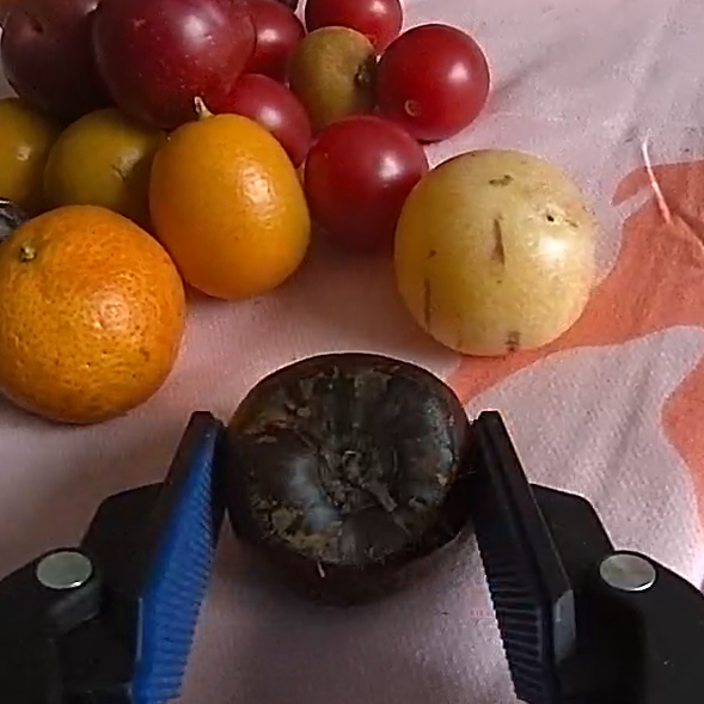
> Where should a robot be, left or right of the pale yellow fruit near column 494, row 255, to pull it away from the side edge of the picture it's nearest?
left
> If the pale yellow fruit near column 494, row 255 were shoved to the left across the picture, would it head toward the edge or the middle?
the middle
